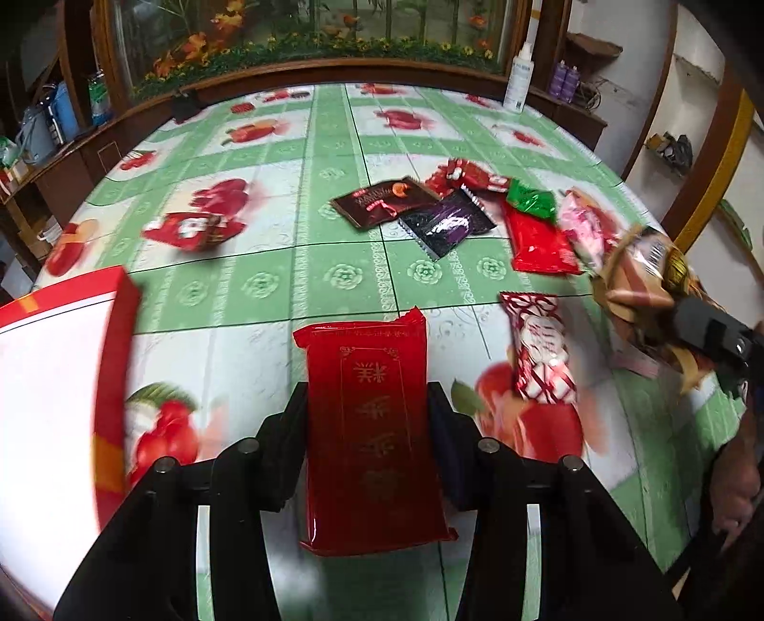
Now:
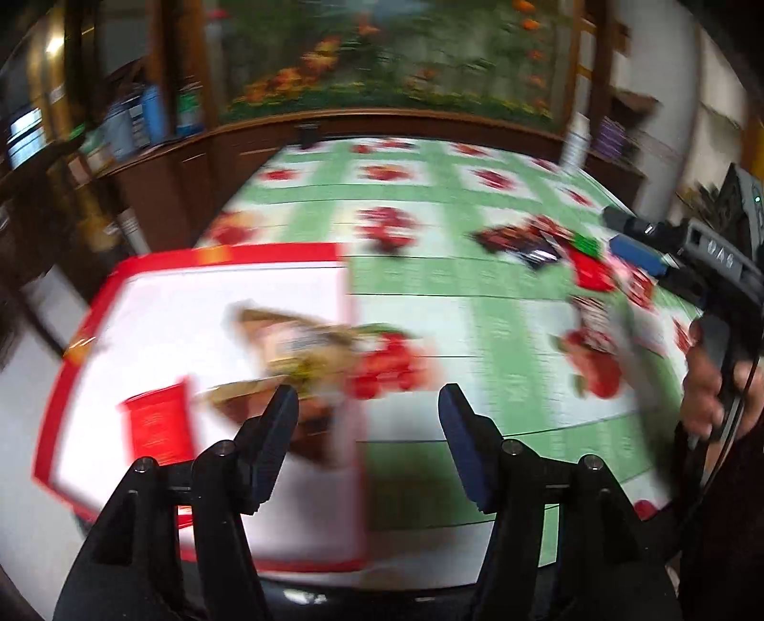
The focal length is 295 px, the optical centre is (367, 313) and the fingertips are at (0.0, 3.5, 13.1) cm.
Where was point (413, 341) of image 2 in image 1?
[192, 415]
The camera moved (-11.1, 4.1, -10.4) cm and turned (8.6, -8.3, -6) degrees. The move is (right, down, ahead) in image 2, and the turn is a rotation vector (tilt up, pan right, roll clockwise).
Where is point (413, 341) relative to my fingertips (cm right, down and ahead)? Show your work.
Same point in image 1: (192, 415)
Lens distortion: too large to triangulate
Depth ≈ 23.3 cm
Right of the camera = (x - centre x) * depth / focal length = (413 - 367) * 23.3 / 295 = 3.6 cm
Down from the camera = (y - centre y) * depth / focal length = (341 - 313) * 23.3 / 295 = 2.2 cm
Offset = (right, down, depth) - fingertips = (3.6, 2.2, 23.3) - (0.0, 3.5, 13.1) = (3.6, -1.3, 10.2) cm
Would closing now pinch that exact spot? no
